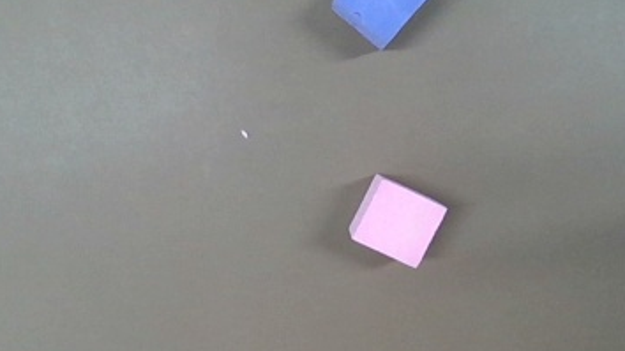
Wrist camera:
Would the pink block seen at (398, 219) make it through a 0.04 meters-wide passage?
No
